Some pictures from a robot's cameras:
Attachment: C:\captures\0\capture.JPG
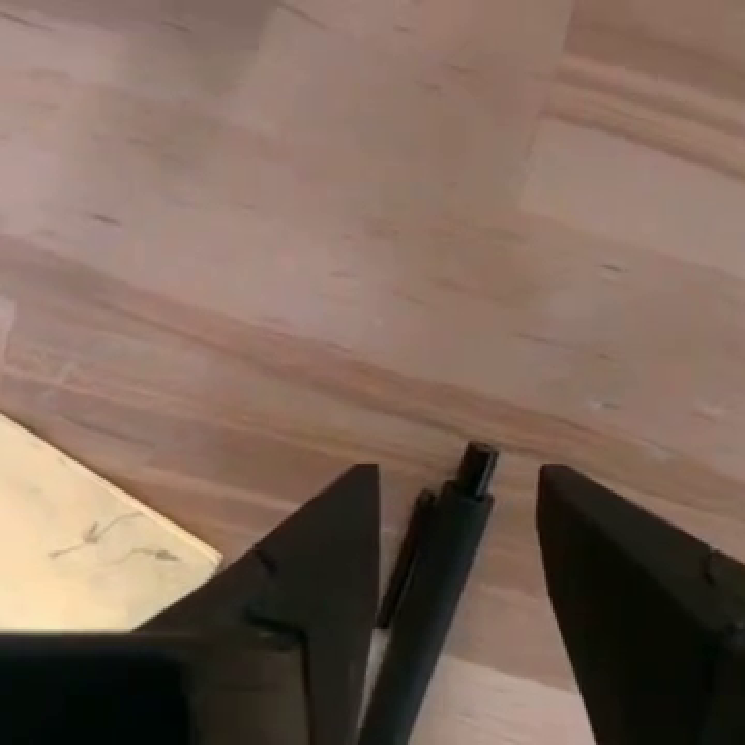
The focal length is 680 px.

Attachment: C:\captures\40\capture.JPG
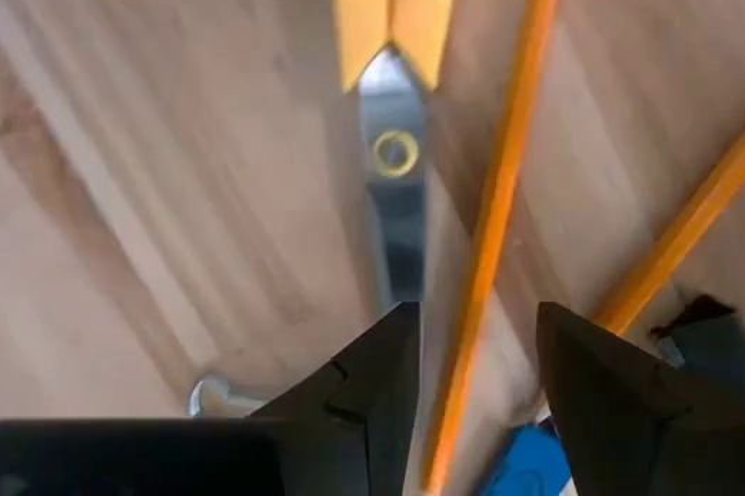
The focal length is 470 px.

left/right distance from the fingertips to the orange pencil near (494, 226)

Right: 0.2 centimeters.

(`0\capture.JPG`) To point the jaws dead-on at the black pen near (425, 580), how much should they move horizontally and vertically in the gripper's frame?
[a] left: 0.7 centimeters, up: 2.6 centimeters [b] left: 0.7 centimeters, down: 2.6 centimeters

[b] left: 0.7 centimeters, down: 2.6 centimeters

